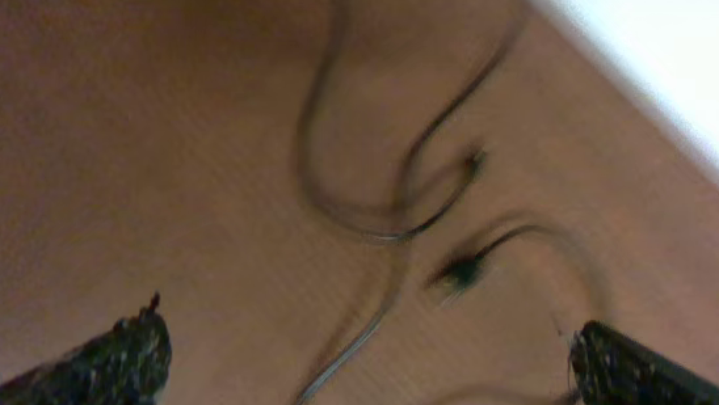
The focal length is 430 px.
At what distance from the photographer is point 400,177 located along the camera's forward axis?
0.237 m

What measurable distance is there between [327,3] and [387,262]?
0.522 ft

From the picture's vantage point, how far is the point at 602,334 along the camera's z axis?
8.6cm

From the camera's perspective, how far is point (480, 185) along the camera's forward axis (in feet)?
0.793

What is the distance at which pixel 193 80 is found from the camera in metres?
0.236

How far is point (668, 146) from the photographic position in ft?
0.864

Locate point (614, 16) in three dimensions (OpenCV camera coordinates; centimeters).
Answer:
(16.5, -12.0, 26.1)

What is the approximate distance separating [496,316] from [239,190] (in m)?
0.152

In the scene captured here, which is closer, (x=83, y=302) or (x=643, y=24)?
(x=83, y=302)

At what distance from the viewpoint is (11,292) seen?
0.206m

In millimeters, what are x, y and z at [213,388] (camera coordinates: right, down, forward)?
(-69, 88, 206)

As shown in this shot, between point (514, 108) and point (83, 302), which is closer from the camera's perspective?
point (83, 302)

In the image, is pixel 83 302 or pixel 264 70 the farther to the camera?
pixel 264 70

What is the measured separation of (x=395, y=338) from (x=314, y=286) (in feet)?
0.162

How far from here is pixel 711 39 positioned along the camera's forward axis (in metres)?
0.227

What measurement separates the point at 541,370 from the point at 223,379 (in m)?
0.162

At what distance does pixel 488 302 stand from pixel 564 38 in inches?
7.11

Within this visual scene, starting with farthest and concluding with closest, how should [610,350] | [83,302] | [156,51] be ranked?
[156,51]
[83,302]
[610,350]

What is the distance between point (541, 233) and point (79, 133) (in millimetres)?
254

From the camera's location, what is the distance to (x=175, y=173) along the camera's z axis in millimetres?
225

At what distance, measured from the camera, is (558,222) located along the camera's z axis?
9.55 inches

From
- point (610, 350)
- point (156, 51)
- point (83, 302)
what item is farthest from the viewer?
point (156, 51)

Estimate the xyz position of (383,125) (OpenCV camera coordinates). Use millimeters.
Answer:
(14, -44, 243)
